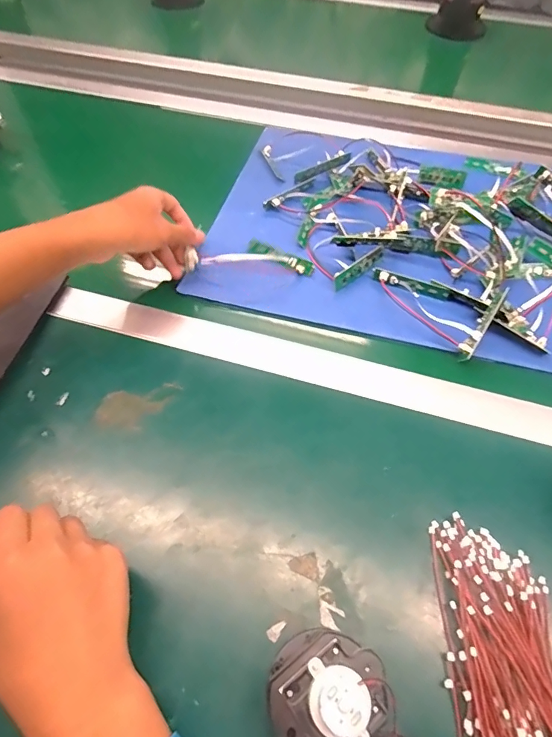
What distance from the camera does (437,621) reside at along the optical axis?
0.308 meters

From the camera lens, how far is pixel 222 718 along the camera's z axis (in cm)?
28.1

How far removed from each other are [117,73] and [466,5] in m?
0.671

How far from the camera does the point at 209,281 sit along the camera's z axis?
480 mm

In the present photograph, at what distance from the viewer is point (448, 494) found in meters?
0.356

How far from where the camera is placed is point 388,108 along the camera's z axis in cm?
74.3

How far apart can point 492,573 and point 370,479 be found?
0.107 metres

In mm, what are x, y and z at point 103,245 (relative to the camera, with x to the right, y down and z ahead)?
(-155, -111, 394)

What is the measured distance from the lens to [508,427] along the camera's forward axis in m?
0.410

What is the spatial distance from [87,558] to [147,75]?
829 millimetres

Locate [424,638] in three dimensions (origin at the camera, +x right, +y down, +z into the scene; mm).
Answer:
(103, 188, 304)

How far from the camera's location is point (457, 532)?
0.337 m

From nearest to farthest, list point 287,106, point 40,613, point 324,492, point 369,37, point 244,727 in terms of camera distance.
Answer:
point 40,613, point 244,727, point 324,492, point 287,106, point 369,37

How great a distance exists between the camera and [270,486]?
0.366 metres

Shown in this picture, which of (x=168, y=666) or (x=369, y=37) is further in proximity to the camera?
(x=369, y=37)

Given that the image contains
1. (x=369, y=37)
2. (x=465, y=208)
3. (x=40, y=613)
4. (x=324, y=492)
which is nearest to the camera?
(x=40, y=613)

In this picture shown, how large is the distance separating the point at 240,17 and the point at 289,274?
34.73 inches

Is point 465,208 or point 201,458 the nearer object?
point 201,458

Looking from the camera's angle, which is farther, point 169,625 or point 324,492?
point 324,492

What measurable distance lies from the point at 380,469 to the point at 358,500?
0.108ft

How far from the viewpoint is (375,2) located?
3.156 feet

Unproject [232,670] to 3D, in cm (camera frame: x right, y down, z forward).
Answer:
(-2.9, 20.4, 29.6)

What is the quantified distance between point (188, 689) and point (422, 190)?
1.847 feet
